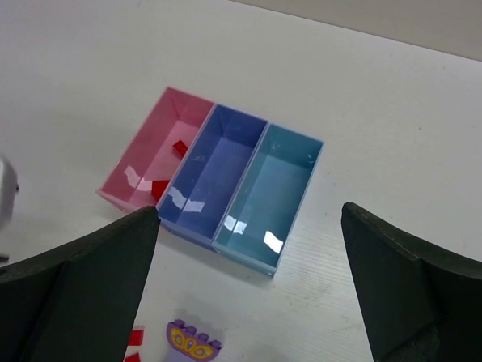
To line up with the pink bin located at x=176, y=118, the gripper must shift left.
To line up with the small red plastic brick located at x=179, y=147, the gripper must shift left.
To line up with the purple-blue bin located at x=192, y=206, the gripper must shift left.
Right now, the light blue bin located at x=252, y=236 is 26.9cm from the gripper tips.
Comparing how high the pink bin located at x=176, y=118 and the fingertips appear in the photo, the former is higher.
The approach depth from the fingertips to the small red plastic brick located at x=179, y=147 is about 23.1cm.
